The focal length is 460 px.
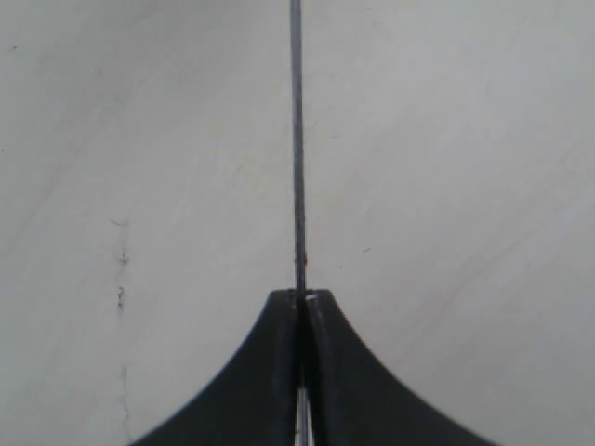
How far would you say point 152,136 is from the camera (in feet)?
0.82

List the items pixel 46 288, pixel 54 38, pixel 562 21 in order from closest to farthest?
1. pixel 562 21
2. pixel 54 38
3. pixel 46 288

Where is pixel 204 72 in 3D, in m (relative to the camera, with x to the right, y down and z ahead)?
(-0.047, -0.067, 0.240)

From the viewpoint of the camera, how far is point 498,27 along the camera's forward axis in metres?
0.22

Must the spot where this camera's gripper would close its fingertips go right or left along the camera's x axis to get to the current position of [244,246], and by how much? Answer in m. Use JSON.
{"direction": "left", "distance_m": 0.031}

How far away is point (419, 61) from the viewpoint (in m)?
0.23

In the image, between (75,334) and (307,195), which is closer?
(307,195)

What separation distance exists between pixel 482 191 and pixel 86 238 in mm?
220

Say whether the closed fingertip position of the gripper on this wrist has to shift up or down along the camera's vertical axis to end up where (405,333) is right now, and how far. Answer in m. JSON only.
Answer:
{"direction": "down", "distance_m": 0.041}

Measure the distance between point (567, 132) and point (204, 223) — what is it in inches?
7.60

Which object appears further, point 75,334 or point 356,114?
point 75,334

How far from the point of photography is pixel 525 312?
245 mm

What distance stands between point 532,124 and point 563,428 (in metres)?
0.17

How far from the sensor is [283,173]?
0.25 metres

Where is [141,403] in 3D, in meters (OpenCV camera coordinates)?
(-0.095, 0.124, 0.285)

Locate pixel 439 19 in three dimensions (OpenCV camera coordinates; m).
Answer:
(0.069, -0.088, 0.222)

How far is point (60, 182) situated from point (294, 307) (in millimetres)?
209

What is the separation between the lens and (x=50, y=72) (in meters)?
0.25

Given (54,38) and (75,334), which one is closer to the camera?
(54,38)

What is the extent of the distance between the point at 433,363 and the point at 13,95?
27.5cm

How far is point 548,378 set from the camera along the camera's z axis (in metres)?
0.25

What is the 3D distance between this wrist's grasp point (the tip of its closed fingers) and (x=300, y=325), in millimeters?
18

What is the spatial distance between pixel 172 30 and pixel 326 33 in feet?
0.26

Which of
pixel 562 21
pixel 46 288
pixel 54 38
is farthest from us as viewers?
pixel 46 288

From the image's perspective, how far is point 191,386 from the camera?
0.912ft

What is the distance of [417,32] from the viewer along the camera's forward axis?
0.736 ft

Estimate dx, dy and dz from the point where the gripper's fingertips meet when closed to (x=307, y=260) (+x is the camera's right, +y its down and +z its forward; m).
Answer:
(0.005, 0.001, 0.134)
